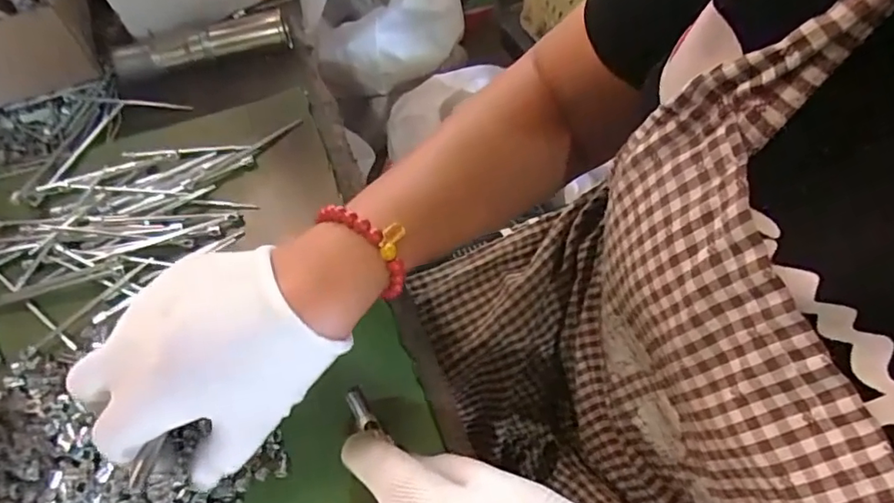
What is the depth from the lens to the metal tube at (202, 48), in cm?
40.1
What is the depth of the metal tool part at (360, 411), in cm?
30.0
